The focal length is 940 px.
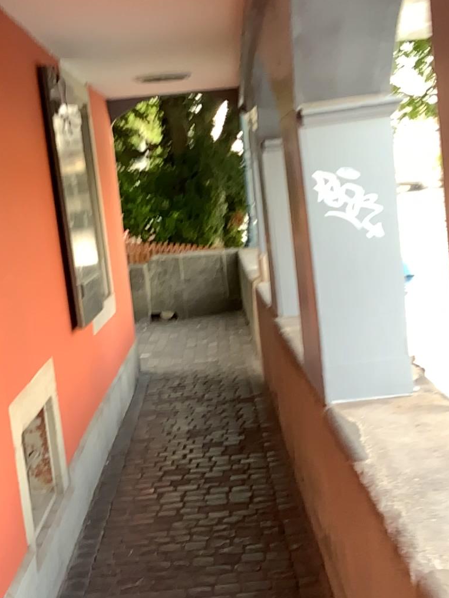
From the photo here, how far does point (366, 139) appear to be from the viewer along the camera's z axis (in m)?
2.88

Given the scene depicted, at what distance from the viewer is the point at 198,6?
3951mm

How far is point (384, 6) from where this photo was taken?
2.55m

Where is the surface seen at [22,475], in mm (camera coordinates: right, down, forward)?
(-698, 608, 3224)

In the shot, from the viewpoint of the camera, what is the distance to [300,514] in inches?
150

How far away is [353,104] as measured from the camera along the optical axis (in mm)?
2817

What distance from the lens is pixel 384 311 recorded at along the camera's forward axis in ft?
9.68

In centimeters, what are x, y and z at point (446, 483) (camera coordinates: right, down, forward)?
(50, 41, 207)

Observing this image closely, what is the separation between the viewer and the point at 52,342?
13.4ft

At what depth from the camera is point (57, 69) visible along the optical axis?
489 centimetres

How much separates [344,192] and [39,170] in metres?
1.75

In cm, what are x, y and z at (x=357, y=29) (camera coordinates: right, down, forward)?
(36, -73, 261)

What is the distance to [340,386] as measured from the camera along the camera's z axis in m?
3.00
